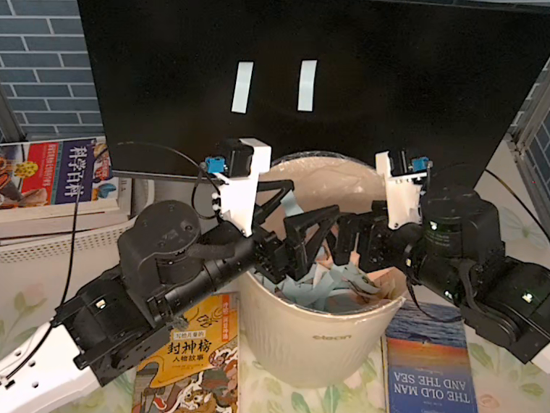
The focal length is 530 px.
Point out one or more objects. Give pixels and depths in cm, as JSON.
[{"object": "blue sea cover book", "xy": [428, 380], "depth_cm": 86.4}]
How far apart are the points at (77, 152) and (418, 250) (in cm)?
70.9
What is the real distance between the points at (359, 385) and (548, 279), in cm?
45.3
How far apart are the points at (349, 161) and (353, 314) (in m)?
0.245
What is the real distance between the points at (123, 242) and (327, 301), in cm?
44.9
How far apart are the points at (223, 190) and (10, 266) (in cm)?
65.8
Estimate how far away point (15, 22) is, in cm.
103.1
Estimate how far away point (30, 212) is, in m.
0.966
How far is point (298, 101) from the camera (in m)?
0.734
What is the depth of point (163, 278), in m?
0.466
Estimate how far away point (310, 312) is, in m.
0.633
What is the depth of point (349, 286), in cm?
84.4
